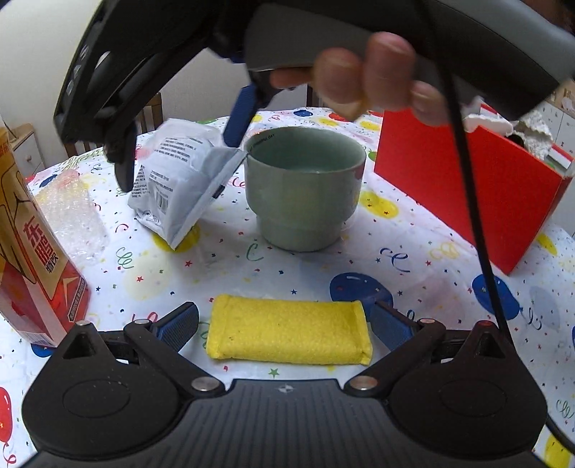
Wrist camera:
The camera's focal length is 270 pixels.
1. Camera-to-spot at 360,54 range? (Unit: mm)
approximately 79 millimetres
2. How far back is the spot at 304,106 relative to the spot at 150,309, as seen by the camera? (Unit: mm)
approximately 1120 millimetres
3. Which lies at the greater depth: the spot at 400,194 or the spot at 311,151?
the spot at 400,194
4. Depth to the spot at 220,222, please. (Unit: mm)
approximately 236 millimetres
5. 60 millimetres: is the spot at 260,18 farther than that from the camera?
yes
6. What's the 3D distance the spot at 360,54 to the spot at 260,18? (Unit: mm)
approximately 46 millimetres
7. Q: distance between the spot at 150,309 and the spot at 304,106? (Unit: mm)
approximately 1361 millimetres
